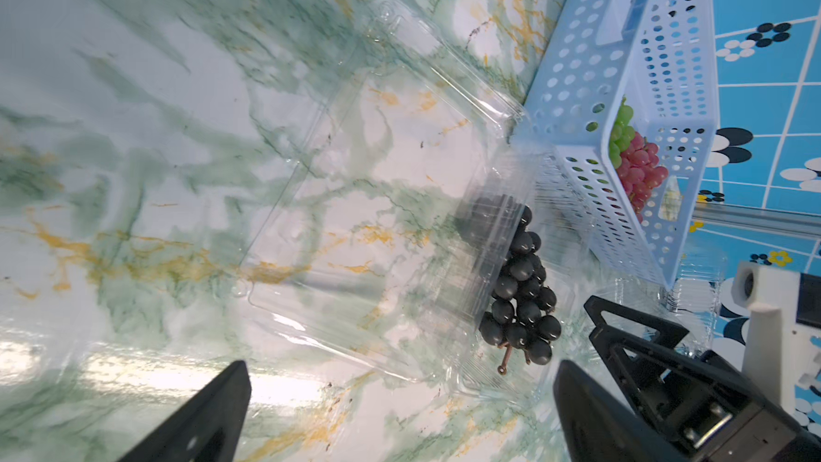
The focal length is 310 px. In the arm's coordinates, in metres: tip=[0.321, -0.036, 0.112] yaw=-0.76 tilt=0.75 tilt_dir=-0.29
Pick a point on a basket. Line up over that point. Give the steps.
Basket: pixel (633, 41)
Where the gripper would land: (278, 274)
Gap right in the picture ≈ 0.229 m
Gap up in the picture ≈ 0.136 m
Picture right, in the arm's axes = (cos(yaw), sin(yaw)) = (cos(-0.76), sin(-0.76)) = (0.725, -0.689)
Picture up, in the arm's axes = (-sin(yaw), cos(yaw)) = (0.689, 0.725)
Move = gap right × picture right + gap up × picture up = 0.229 × (0.725, -0.689) + 0.136 × (0.689, 0.725) = (0.260, -0.059) m
New position = tip + move = (0.321, -0.036) + (0.260, -0.059) = (0.581, -0.095) m
Length of the move = √(0.260² + (-0.059)²) = 0.267 m
Lined up to begin with (within 0.02 m)? 0.267 ≥ 0.02, so no
